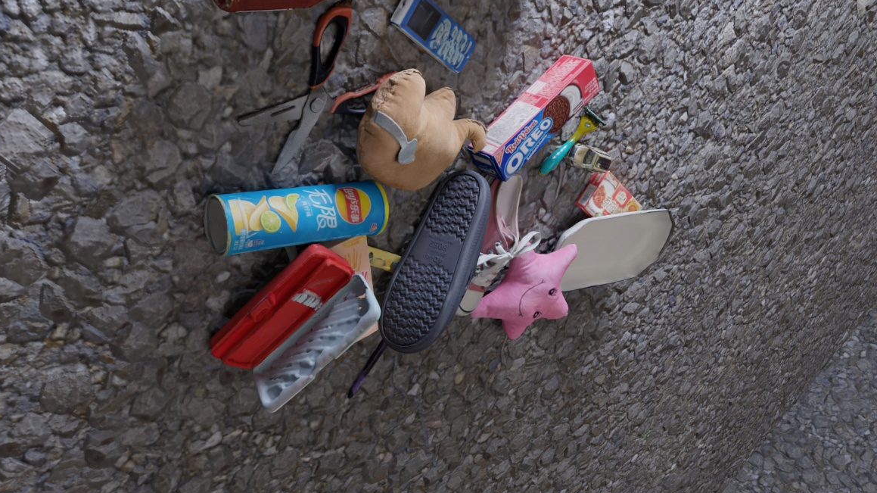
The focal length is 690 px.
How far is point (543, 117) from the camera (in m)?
0.958
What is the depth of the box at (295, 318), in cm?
83.4
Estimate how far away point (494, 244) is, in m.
0.985
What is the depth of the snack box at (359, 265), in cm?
91.8
